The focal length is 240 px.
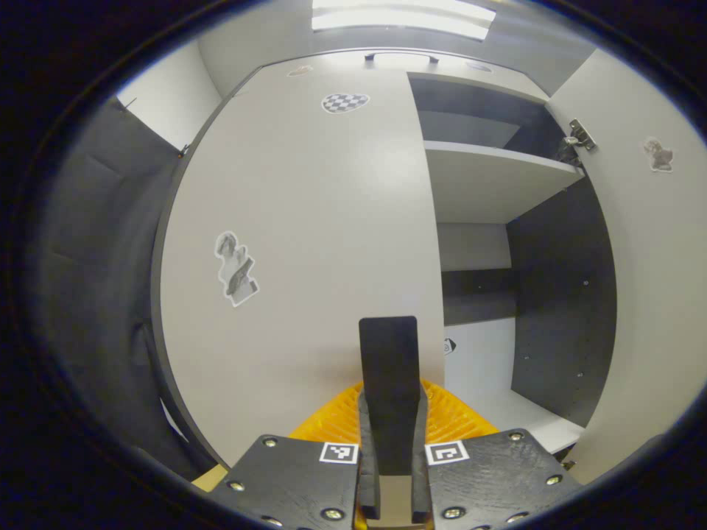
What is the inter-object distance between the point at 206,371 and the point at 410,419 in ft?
0.556

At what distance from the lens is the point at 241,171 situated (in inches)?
7.30

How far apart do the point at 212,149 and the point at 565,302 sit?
53.5cm

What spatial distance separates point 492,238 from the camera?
43.7cm

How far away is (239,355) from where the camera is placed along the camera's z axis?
0.506 ft

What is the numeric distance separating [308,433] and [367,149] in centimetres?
21.4

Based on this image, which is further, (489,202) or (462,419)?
(489,202)

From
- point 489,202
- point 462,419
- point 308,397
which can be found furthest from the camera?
point 489,202

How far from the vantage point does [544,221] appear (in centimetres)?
29.4

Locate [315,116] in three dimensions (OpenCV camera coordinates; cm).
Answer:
(-4.4, -16.6, 18.9)

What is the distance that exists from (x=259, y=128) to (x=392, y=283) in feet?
0.737

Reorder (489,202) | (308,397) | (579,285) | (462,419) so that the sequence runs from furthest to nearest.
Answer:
(489,202)
(579,285)
(308,397)
(462,419)

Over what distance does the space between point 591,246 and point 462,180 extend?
21.5 cm

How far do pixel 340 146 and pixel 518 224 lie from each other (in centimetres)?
39.4

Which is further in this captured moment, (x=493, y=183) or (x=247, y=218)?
(x=493, y=183)

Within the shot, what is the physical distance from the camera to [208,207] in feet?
0.601

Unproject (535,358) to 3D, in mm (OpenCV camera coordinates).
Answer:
(337, 204, 313)

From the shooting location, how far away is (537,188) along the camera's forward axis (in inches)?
10.05

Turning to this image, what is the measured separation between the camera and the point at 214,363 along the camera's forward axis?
0.156 m

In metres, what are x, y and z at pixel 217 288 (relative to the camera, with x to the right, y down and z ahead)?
(-0.110, 0.020, 0.166)

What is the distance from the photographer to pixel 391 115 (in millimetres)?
176

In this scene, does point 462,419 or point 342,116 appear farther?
point 342,116

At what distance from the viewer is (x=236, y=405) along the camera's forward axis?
0.148 metres
